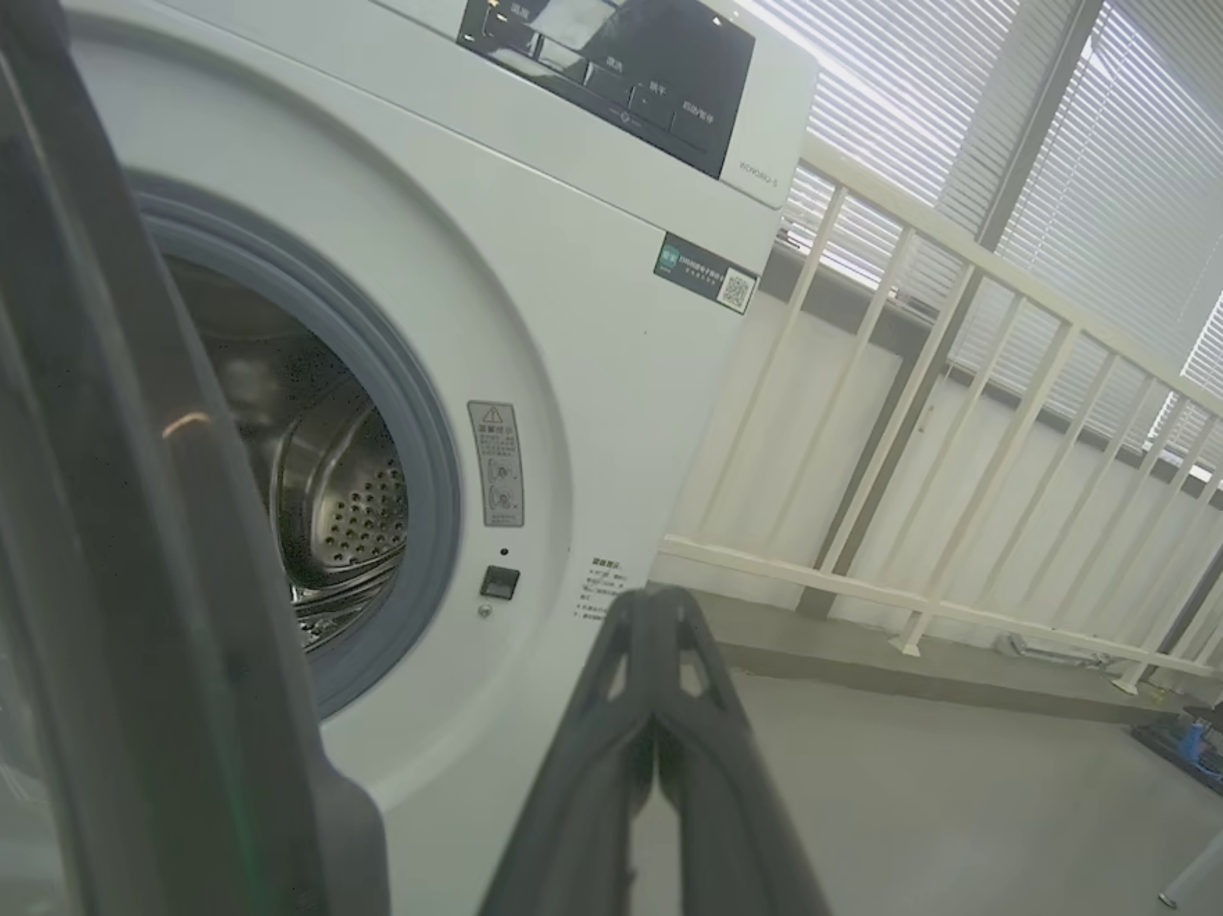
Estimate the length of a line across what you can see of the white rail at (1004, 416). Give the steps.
Real size: about 68.7 cm
Edge pixels: (887, 606), (1074, 304)
Size in pixels = sqrt((1074 - 887)^2 + (606 - 304)^2) = 355 px
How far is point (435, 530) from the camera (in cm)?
38.6
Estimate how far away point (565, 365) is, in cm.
36.2
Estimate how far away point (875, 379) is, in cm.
126.0
